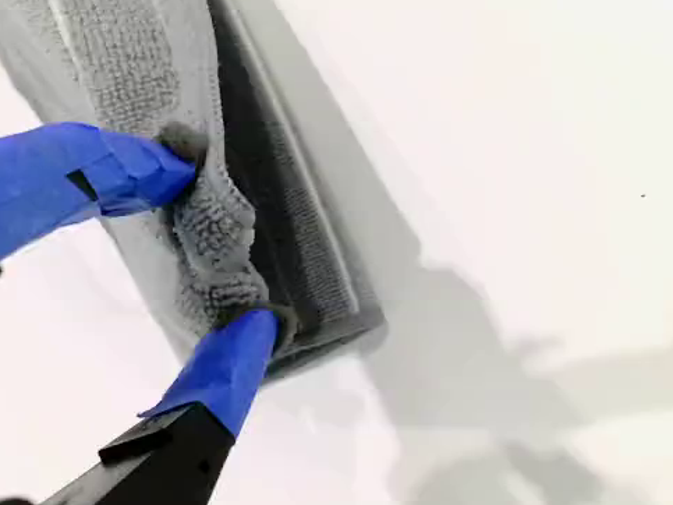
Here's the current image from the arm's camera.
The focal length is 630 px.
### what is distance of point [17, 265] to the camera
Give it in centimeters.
~29 centimeters

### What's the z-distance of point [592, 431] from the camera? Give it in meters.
~0.19 meters

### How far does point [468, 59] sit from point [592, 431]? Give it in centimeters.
~11 centimeters

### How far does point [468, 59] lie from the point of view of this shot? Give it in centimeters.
~17 centimeters

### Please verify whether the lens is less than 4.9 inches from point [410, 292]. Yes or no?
no

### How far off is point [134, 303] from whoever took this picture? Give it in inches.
~10 inches

